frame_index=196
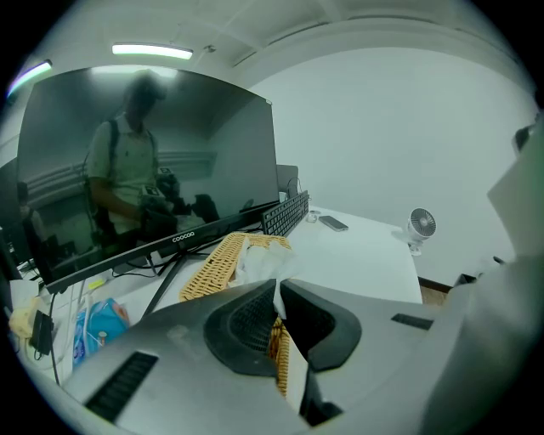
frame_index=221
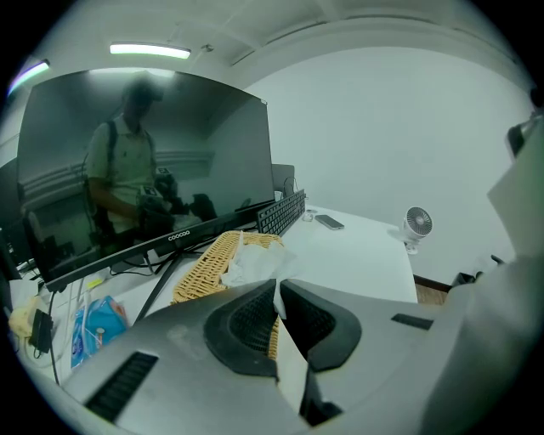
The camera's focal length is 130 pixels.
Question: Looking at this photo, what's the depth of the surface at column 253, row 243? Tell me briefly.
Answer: 23.4 cm from the camera.

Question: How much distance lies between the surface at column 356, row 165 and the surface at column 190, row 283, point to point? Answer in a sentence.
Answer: My estimate is 79.1 cm.

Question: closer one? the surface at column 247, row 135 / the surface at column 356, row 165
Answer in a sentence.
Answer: That would be the surface at column 247, row 135.

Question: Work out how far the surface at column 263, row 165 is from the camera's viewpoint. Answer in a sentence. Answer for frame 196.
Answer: It's 35.6 cm away.

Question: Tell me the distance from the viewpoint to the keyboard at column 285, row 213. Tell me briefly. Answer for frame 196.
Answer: Somewhere near 41.9 cm.

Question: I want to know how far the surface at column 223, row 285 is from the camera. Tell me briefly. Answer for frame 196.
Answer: Roughly 14.2 cm.

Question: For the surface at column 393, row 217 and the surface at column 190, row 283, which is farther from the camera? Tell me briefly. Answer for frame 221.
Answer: Farther: the surface at column 393, row 217

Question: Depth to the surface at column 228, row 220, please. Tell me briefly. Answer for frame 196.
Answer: Approximately 29.0 cm.

